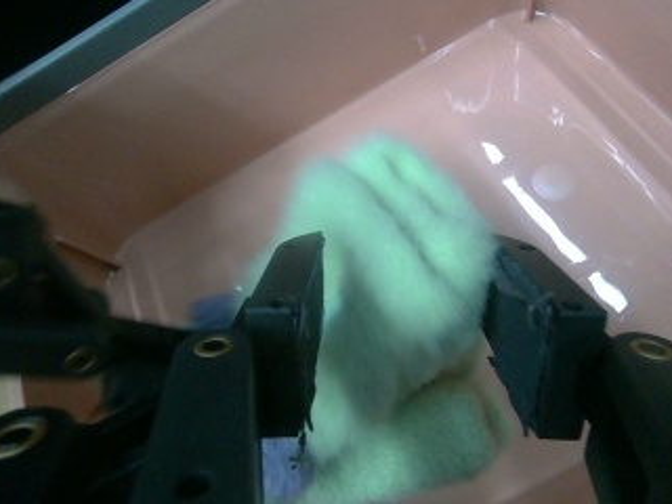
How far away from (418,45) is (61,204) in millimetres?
168

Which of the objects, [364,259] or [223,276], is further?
[223,276]

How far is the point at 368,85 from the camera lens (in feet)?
0.69

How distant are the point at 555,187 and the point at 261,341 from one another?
0.15 m

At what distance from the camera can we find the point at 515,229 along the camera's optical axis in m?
0.17

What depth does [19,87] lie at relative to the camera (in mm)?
155

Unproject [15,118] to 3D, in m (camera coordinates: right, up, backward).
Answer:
(-0.110, 0.046, -0.162)

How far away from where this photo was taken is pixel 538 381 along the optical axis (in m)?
0.07

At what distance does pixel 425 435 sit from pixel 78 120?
0.16 meters

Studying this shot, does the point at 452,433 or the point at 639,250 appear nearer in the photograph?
the point at 452,433

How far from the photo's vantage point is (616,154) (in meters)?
0.17

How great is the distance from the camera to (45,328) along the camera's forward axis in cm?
7.3

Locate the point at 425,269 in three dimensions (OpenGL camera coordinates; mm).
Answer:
(20, -4, -99)

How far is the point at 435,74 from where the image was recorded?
8.18 inches

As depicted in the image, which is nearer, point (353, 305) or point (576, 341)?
point (576, 341)

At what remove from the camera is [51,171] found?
18.2cm

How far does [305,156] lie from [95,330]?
0.15 meters

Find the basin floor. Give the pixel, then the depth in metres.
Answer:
(586,158), 0.175 metres
